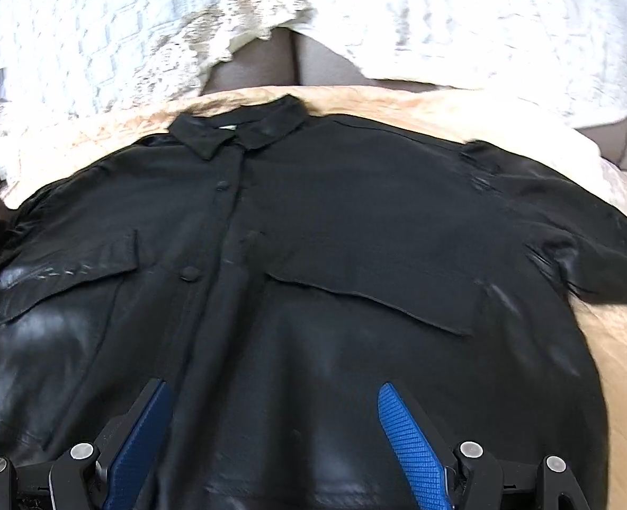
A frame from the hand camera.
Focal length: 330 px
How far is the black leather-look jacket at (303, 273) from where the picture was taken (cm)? 24.5 cm
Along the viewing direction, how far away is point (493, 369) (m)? 0.173 m
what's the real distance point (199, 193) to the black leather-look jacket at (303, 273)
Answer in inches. 6.2 in
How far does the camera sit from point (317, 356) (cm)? 19.5 cm
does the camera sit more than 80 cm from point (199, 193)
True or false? false
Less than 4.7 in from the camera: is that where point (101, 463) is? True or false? true
